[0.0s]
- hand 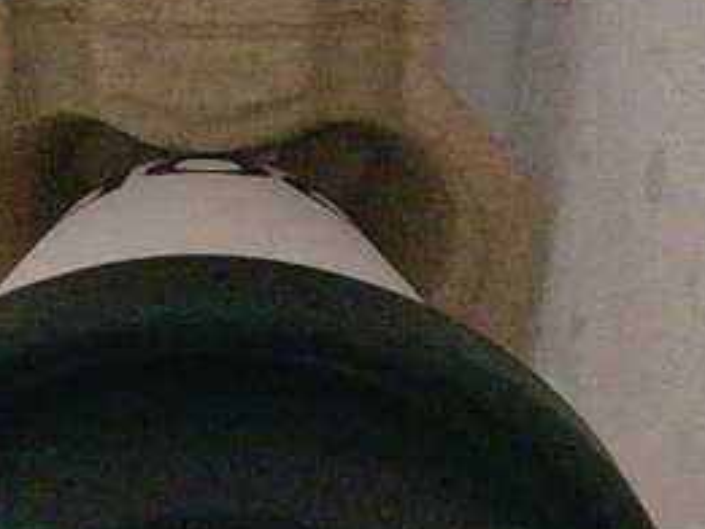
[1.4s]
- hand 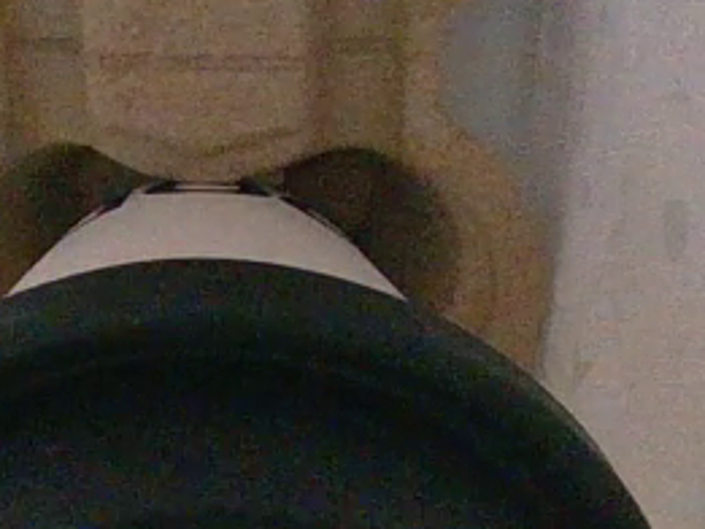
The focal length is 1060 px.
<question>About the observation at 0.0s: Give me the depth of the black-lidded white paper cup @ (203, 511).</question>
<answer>6.7 centimetres</answer>
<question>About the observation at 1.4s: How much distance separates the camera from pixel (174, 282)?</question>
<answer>8.2 centimetres</answer>
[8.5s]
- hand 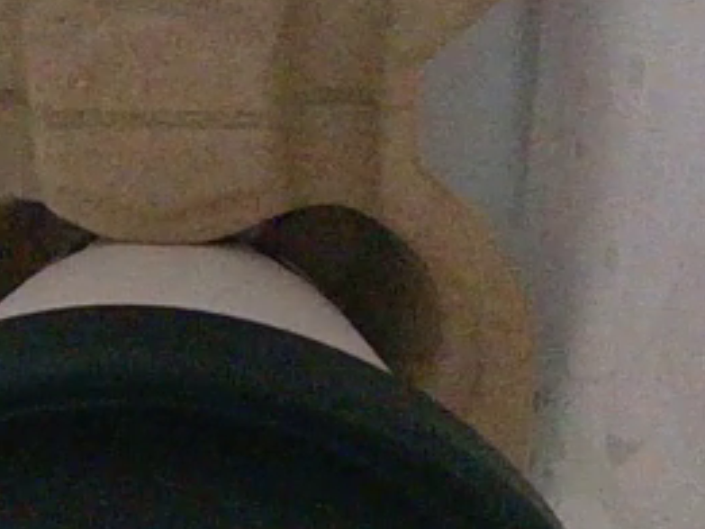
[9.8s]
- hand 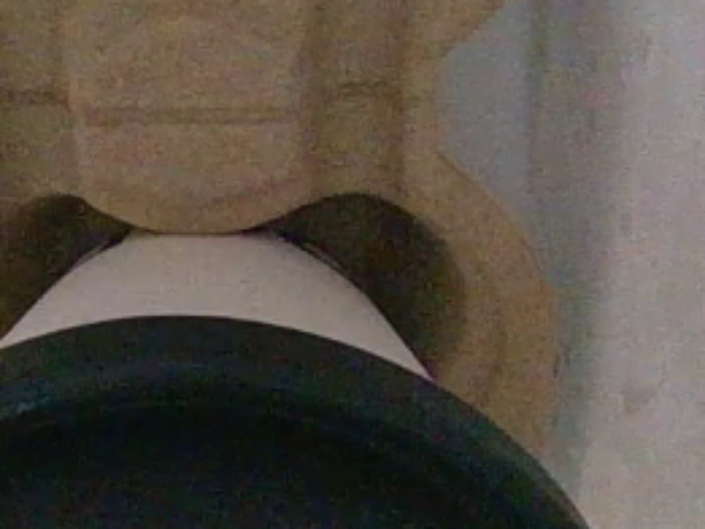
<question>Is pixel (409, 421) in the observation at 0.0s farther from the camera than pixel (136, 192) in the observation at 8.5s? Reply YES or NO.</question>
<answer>NO</answer>
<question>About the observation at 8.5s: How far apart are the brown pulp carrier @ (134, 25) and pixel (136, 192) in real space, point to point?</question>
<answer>2.2 centimetres</answer>
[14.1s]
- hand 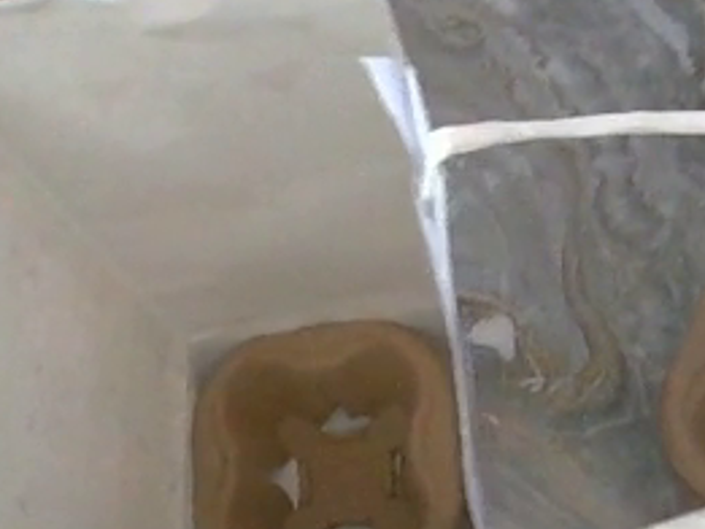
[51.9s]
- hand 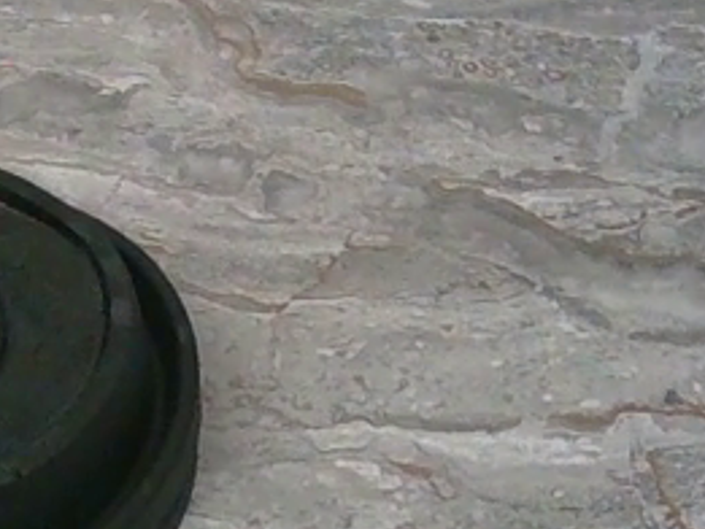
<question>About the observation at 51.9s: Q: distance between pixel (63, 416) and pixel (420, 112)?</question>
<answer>13.7 centimetres</answer>
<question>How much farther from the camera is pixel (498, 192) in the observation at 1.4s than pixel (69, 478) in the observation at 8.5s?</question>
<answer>8.3 centimetres</answer>
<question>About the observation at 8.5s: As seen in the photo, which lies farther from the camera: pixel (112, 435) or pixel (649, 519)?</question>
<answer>pixel (649, 519)</answer>
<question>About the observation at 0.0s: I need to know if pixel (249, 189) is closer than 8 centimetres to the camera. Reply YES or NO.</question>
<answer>NO</answer>
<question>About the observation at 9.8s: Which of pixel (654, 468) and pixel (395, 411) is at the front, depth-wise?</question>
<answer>pixel (395, 411)</answer>
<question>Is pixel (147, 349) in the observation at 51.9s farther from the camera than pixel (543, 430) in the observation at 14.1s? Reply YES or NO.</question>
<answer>NO</answer>
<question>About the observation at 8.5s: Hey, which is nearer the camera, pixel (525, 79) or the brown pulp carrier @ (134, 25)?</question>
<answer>the brown pulp carrier @ (134, 25)</answer>
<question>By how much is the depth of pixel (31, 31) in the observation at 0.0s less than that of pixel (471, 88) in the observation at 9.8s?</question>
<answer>2.9 centimetres</answer>
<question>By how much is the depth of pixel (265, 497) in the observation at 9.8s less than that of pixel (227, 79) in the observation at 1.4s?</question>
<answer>7.1 centimetres</answer>
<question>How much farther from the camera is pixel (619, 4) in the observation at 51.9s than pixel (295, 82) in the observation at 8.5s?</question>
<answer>16.5 centimetres</answer>
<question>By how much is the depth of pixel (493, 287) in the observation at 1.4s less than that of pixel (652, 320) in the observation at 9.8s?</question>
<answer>4.4 centimetres</answer>
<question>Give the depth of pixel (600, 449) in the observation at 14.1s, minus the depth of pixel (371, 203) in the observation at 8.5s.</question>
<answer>29.2 centimetres</answer>
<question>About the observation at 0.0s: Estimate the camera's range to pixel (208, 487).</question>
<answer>6.9 centimetres</answer>
